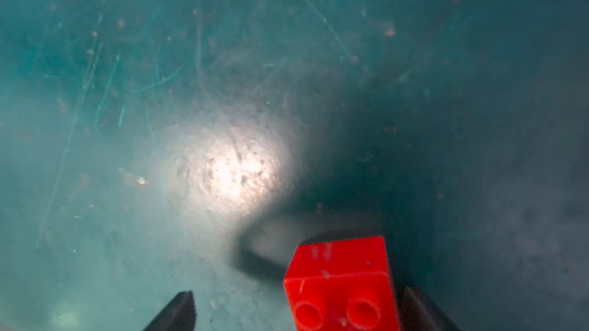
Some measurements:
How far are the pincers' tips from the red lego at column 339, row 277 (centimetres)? About 2.8 cm
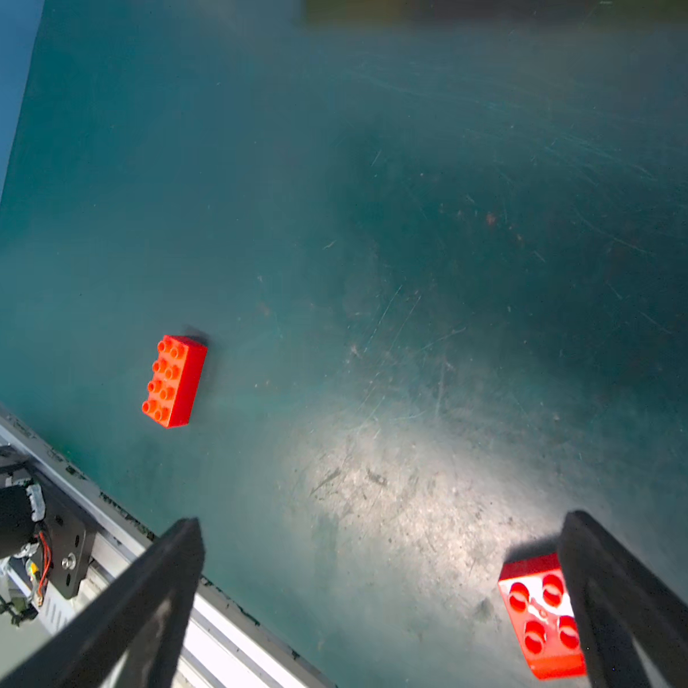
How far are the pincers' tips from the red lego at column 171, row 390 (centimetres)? About 25.7 cm
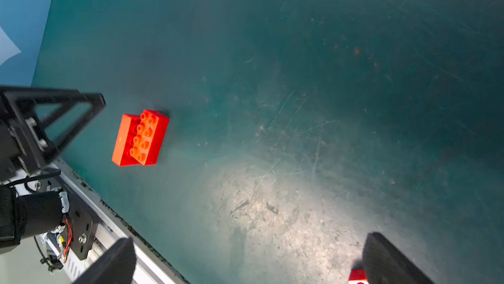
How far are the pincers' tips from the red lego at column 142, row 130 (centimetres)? About 26.5 cm
